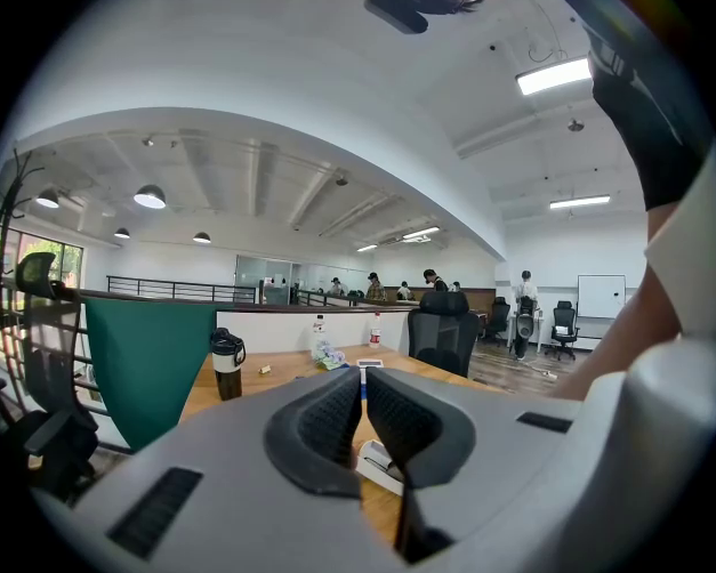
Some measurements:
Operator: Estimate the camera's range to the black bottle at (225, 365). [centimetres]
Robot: The camera is 36.6 centimetres from the black bottle at (225, 365).
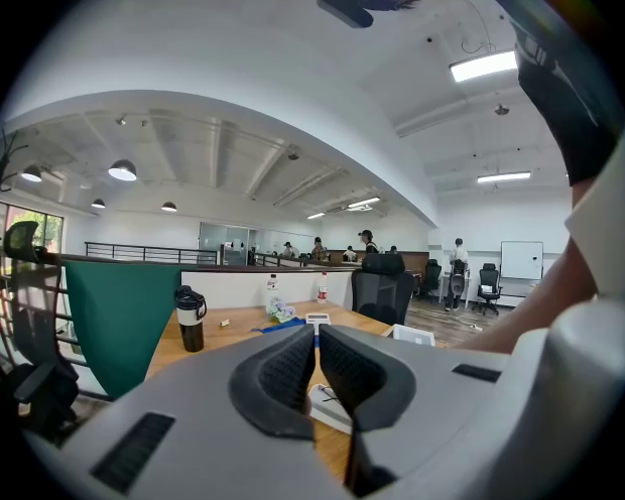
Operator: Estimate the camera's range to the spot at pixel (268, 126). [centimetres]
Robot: The camera is 101.0 centimetres from the spot at pixel (268, 126).
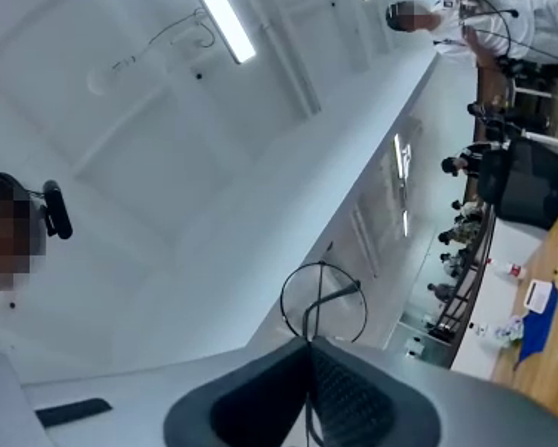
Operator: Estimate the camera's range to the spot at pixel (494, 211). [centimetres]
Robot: The camera is 102.6 centimetres from the spot at pixel (494, 211).
